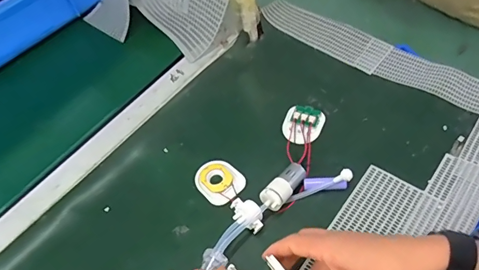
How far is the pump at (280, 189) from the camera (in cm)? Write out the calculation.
Edges: (302, 166), (264, 205)
Actual size ≈ 6.2 cm
Size in the image = √((302 − 264)² + (205 − 166)²) = 54 px
Focal length ≈ 400 px
Distance = focal length × actual size / size in the image = 400 × 6.2 / 54 = 45.9 cm
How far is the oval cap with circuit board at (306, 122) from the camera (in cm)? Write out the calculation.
Edges: (281, 124), (324, 124)
Actual size ≈ 5.5 cm
Size in the image = 324 − 281 = 43 px
Distance = focal length × actual size / size in the image = 400 × 5.5 / 43 = 51.2 cm
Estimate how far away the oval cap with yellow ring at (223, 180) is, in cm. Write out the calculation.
Edges: (202, 165), (234, 198)
Actual size ≈ 5.5 cm
Size in the image = √((234 − 202)² + (198 − 165)²) = 46 px
Distance = focal length × actual size / size in the image = 400 × 5.5 / 46 = 47.8 cm
